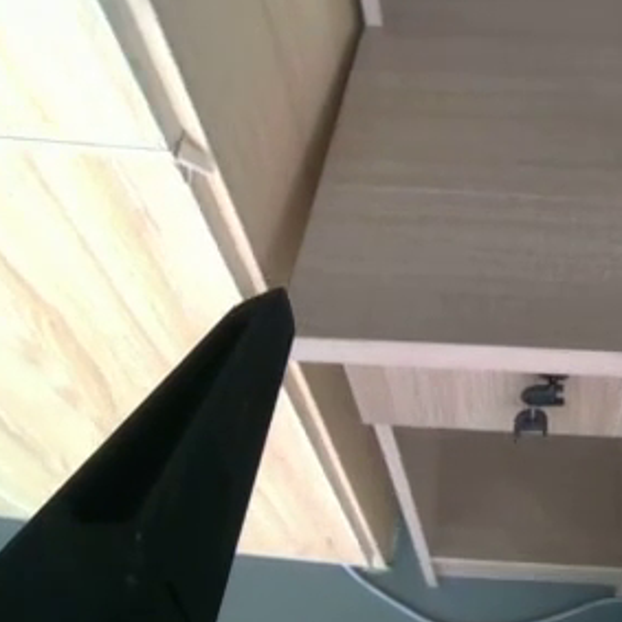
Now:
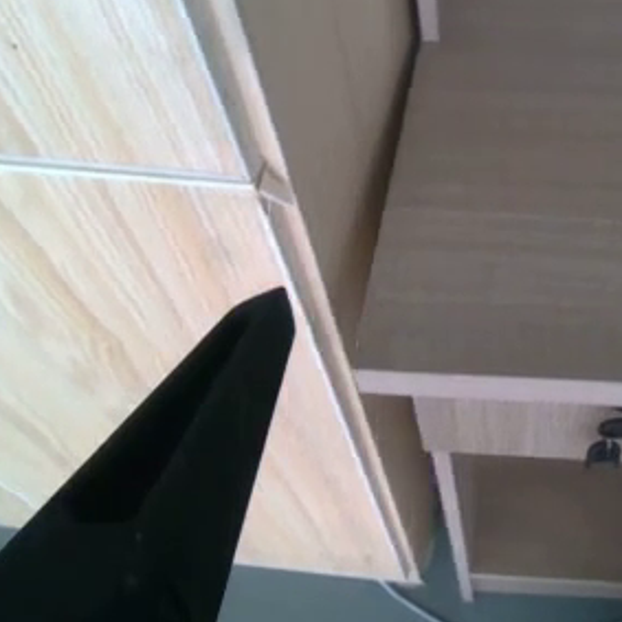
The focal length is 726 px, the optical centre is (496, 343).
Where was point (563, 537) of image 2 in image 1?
[525, 521]
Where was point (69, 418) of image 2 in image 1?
[21, 396]
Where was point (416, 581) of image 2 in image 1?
[380, 566]
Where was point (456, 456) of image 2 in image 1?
[397, 429]
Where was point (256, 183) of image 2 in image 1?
[173, 151]
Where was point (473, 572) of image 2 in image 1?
[434, 556]
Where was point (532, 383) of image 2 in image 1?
[454, 350]
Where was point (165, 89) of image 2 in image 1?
[76, 56]
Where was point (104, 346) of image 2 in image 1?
[47, 320]
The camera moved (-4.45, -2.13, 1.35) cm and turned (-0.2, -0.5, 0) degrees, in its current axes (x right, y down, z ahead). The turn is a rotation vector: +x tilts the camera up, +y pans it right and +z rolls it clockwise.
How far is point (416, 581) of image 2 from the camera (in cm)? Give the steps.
Same point in image 1: (380, 566)
Lens distortion: small
Without the rotation = (380, 566) rotated by (0.2, 0.5, 0) degrees = (387, 563)
Shift in x = 387 - 416 = -29 px
Pixels from centre = 387 - 496 = -109 px
Depth = (focal length · move right - pixels from centre · move ahead) / shift = (726 · (-4.45) - (-109) · 1.35) / (-29) = (-3230.7 - (-147.15)) / (-29) = -3083.55 / (-29) = 106.3 cm
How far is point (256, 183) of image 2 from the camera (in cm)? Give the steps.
Same point in image 1: (173, 151)
Lens distortion: small
Without the rotation = (173, 151) rotated by (0.2, 0.5, 0) degrees = (180, 149)
Shift in x = 180 - 256 = -76 px
Pixels from centre = 180 - 496 = -316 px
Depth = (focal length · move right - pixels from centre · move ahead) / shift = (726 · (-4.45) - (-316) · 1.35) / (-76) = (-3230.7 - (-426.6)) / (-76) = -2804.1 / (-76) = 36.9 cm
